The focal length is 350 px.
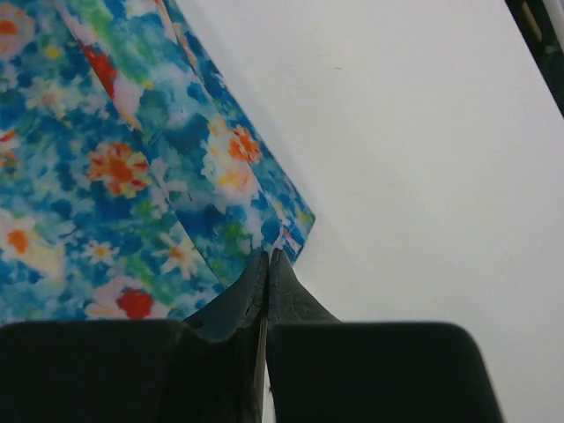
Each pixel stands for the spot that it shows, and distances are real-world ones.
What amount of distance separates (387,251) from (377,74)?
0.155m

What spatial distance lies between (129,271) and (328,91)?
0.211m

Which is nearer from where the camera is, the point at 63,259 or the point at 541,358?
the point at 63,259

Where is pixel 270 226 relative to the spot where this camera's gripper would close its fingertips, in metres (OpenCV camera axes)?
(-0.001, -0.013, 0.017)

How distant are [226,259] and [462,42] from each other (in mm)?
315

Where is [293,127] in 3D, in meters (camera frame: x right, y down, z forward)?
(0.008, -0.070, 0.282)

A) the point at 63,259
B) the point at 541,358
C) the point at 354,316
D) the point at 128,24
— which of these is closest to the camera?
the point at 128,24

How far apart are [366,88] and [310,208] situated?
4.57 inches

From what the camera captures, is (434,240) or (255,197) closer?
(255,197)

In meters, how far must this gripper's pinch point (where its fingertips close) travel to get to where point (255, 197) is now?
0.031

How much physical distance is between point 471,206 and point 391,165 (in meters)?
0.091

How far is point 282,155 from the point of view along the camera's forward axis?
0.279 m

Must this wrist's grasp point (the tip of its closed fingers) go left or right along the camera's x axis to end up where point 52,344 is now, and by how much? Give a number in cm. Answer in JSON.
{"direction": "left", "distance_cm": 1.7}

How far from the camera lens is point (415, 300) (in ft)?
0.999

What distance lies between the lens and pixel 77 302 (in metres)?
0.237

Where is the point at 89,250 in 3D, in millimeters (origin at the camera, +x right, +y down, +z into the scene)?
(-135, 26, 241)

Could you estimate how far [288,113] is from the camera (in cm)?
28.2

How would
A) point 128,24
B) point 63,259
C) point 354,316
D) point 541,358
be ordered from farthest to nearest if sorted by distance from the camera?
point 541,358 > point 354,316 > point 63,259 > point 128,24

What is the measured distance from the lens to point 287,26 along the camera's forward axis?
28.4 centimetres

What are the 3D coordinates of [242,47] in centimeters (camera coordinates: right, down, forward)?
(-3.2, -13.2, 27.4)

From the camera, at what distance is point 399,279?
0.988 feet

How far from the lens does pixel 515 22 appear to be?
0.348m

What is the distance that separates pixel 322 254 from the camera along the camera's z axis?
0.285 m

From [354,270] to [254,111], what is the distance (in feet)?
0.502

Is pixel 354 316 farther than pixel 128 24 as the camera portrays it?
Yes

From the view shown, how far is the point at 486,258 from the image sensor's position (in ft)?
1.071

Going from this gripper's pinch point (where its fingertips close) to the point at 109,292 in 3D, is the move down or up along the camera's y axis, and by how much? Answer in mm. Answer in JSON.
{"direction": "down", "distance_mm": 36}
